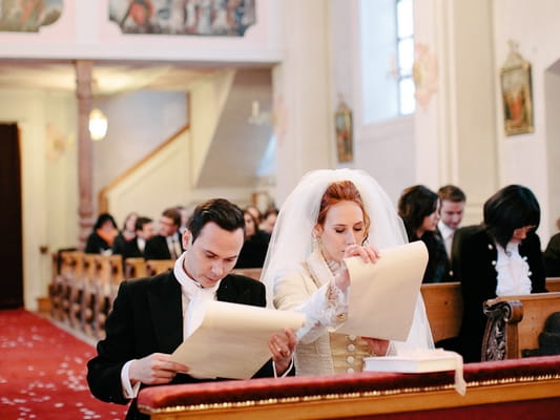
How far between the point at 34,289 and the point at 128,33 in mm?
5978

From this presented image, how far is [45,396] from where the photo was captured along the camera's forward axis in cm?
822

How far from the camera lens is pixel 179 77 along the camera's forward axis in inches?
702

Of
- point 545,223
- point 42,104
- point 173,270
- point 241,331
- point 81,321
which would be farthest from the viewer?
point 42,104

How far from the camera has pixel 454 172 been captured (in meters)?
11.4

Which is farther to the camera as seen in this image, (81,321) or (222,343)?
(81,321)

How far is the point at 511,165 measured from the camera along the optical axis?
37.0 ft

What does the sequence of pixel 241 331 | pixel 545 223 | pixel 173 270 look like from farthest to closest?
pixel 545 223 → pixel 173 270 → pixel 241 331

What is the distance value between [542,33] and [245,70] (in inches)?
278

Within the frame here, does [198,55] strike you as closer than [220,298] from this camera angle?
No

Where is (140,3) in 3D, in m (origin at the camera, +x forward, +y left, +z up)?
(15.19, 2.15, 3.17)

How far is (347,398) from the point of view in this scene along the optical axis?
2764 millimetres

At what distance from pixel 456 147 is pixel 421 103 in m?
0.83

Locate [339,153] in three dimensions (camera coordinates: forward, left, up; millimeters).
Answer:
(15515, -941, 884)

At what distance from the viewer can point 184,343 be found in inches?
106

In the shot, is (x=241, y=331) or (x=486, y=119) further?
(x=486, y=119)

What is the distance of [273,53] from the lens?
51.7 feet

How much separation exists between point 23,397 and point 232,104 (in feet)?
33.0

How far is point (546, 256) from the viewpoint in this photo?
691 centimetres

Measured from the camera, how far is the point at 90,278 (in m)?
13.5

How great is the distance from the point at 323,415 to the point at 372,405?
157mm

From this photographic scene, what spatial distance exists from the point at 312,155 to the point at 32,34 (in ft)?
15.3

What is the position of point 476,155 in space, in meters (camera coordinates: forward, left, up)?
(11.42, -2.28, 0.63)
